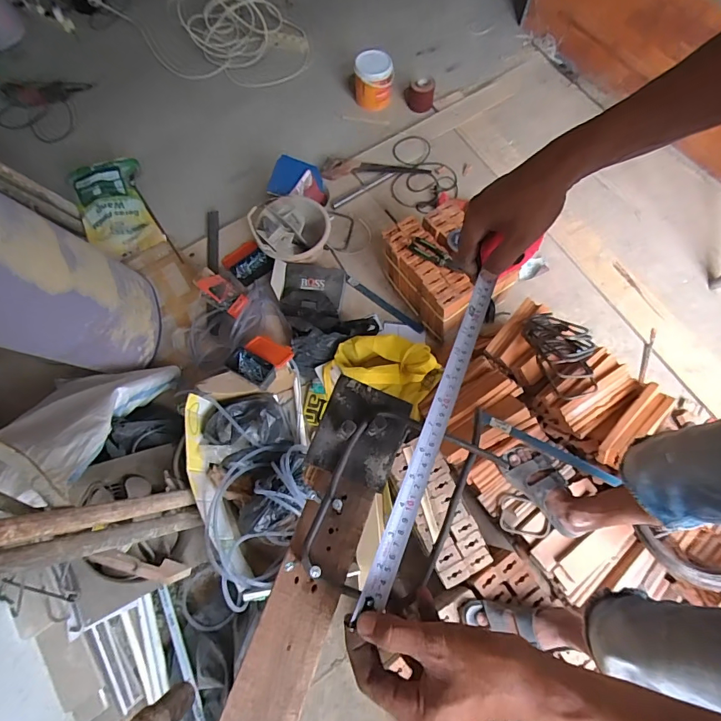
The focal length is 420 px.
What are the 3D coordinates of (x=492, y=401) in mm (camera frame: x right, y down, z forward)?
(345, 106, 1106)

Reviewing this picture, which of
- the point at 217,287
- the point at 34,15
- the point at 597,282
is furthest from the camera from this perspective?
the point at 34,15

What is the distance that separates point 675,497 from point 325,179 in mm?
1484

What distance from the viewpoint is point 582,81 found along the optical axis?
1.886 metres

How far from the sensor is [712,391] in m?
1.388

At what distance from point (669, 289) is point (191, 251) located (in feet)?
5.730

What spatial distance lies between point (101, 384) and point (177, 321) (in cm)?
32.5

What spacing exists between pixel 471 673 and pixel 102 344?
4.160 ft

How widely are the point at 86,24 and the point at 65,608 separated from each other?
96.12 inches

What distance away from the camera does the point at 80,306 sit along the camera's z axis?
1.125 m

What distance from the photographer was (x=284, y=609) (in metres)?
0.357

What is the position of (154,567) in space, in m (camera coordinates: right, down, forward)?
(-0.518, 0.519, 1.067)

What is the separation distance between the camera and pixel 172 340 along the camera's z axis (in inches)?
55.82

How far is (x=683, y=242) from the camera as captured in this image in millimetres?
1592

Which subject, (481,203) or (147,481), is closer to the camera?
(481,203)

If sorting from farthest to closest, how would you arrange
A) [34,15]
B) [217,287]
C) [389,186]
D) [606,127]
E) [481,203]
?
[34,15]
[389,186]
[217,287]
[481,203]
[606,127]

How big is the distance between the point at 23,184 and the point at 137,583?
1276 millimetres

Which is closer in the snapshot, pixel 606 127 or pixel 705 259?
pixel 606 127

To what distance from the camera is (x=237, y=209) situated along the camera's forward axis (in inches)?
75.18

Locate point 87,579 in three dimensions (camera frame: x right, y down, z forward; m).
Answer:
(-0.627, 0.505, 0.977)

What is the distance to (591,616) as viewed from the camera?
0.662 m

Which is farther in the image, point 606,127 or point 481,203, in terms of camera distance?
point 481,203

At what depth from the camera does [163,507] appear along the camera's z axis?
993 mm
